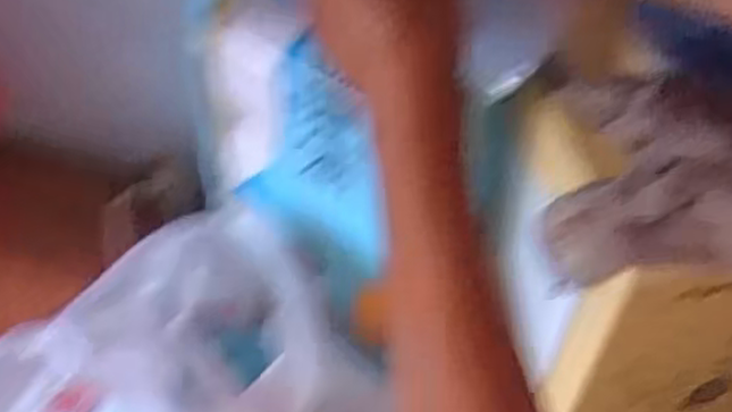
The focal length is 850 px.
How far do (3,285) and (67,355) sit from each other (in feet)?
0.678

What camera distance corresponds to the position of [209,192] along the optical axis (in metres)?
0.650

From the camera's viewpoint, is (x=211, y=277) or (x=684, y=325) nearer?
(x=684, y=325)

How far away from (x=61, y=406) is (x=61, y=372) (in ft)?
0.124

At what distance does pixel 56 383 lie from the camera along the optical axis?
511mm

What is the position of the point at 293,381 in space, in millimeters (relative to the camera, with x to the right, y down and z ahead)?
(-47, 114, 541)

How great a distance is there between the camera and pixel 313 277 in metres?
0.602

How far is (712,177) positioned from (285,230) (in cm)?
27.4

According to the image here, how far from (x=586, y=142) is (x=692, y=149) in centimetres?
5.8

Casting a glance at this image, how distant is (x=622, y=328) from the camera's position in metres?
0.498

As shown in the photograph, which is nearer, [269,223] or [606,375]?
[606,375]

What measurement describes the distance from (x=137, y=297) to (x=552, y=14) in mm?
324

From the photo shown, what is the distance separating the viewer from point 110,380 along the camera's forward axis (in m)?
0.513

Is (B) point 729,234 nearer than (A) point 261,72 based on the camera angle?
Yes

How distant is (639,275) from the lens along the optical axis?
1.519ft

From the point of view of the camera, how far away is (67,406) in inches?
20.91

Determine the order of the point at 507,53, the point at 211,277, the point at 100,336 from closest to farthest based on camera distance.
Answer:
the point at 507,53
the point at 100,336
the point at 211,277

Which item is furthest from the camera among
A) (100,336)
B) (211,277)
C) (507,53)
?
(211,277)

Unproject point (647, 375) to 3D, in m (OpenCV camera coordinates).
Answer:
(0.182, 0.109, 0.546)

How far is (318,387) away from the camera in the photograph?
54.7 centimetres

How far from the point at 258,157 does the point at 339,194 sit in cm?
7.3

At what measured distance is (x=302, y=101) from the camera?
527 millimetres

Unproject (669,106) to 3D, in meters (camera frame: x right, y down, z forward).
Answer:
(0.167, -0.055, 0.478)
